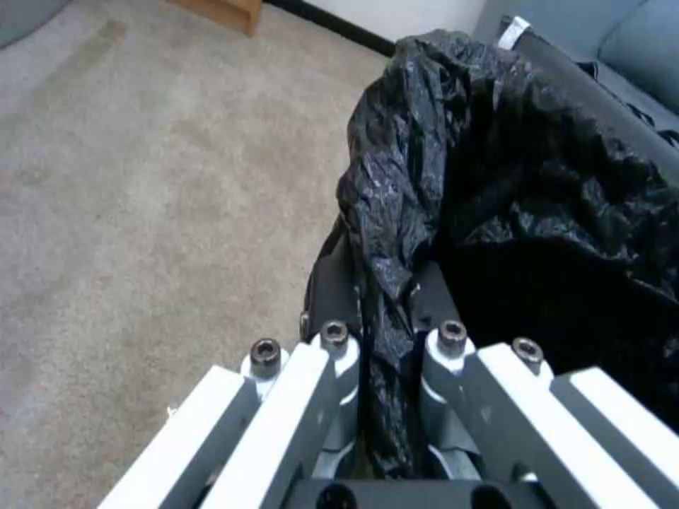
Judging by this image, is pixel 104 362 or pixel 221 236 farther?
pixel 221 236

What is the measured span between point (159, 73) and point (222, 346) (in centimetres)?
57.0

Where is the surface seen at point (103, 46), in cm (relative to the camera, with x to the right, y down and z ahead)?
(-52.5, -34.3, 75.6)

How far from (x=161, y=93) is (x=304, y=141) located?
0.316 m

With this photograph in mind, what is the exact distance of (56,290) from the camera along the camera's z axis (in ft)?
1.372

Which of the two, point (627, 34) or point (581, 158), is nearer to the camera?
point (581, 158)

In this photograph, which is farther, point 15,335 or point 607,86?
point 607,86

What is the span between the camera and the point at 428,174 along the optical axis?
120 millimetres

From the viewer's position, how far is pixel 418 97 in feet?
0.419

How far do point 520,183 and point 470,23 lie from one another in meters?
1.476

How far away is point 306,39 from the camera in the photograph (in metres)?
1.233

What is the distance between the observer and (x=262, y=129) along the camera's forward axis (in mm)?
793

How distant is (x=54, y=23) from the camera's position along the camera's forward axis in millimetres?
736

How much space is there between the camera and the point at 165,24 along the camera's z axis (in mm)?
919

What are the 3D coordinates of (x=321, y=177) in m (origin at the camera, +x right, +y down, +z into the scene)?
(-0.043, -0.126, 0.769)

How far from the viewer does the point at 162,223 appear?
0.535 metres

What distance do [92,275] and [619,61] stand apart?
5.174 ft
